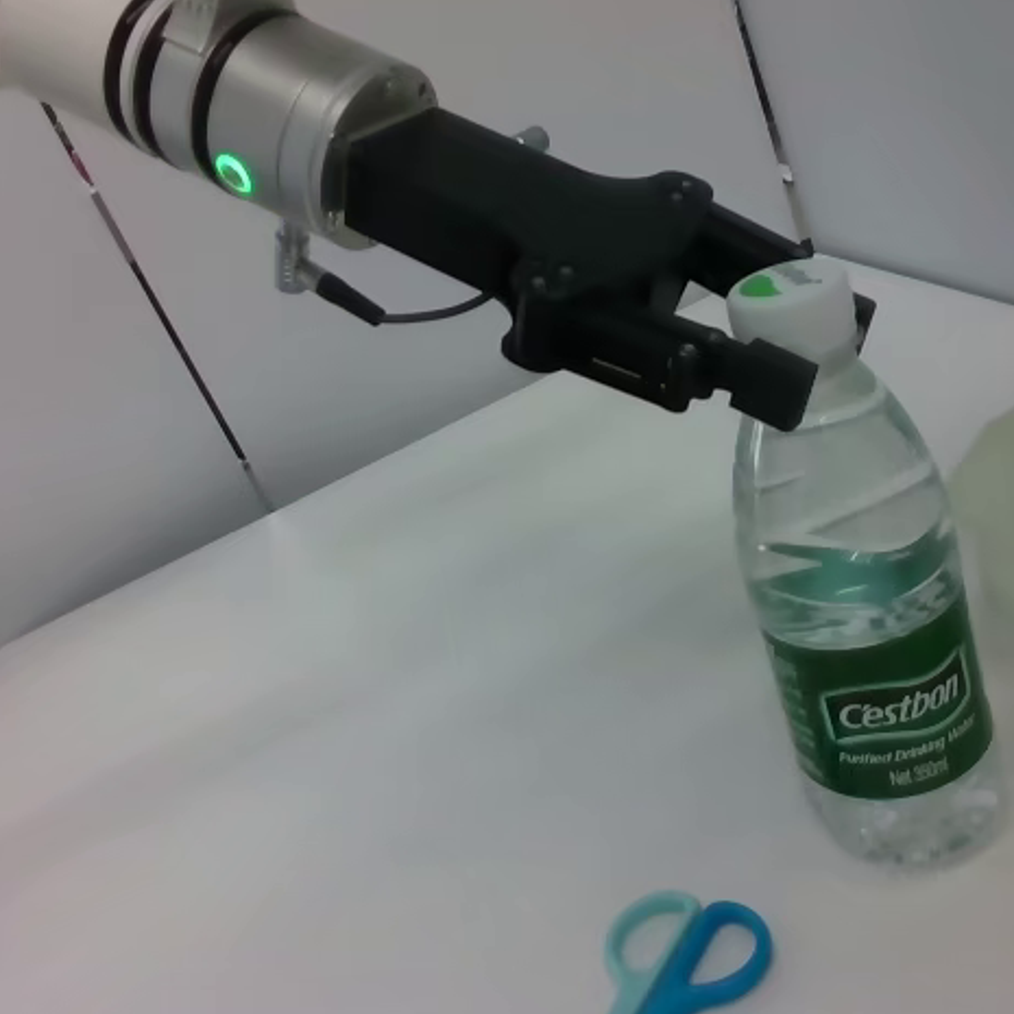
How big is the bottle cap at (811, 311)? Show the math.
Real size: about 3.1 cm
Edge pixels: (734, 326), (854, 303)
Size in pixels = sqrt((854 - 734)^2 + (326 - 303)^2) = 122 px
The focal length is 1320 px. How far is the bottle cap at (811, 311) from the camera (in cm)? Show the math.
Depth = focal length * real size / size in pixels = 1320 * 3.1 / 122 = 33.5 cm
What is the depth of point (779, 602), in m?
0.360
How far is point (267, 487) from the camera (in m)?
0.857
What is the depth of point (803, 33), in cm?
78.3
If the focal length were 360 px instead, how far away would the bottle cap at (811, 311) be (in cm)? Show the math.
Depth = focal length * real size / size in pixels = 360 * 3.1 / 122 = 9.1 cm
